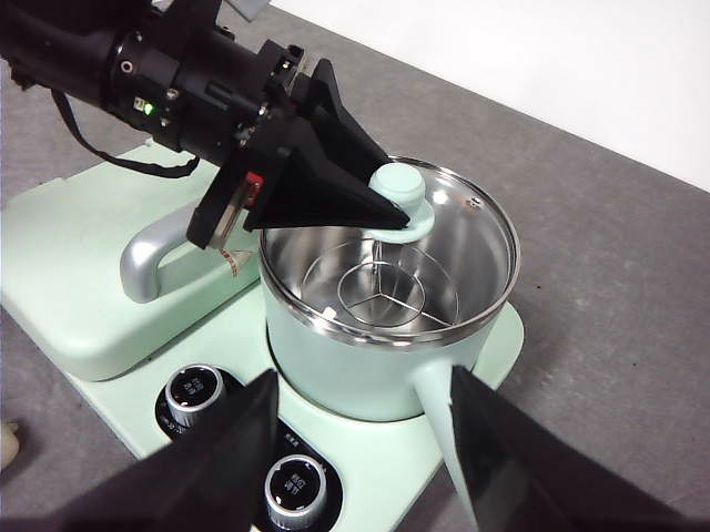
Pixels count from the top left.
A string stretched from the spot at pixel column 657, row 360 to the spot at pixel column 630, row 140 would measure 33.1 cm.
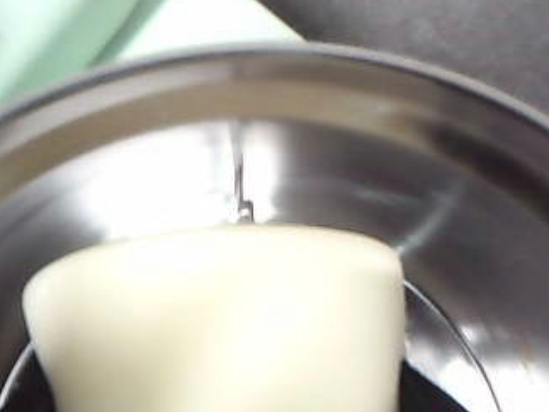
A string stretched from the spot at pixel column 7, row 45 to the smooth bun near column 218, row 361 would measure 9.6 cm.
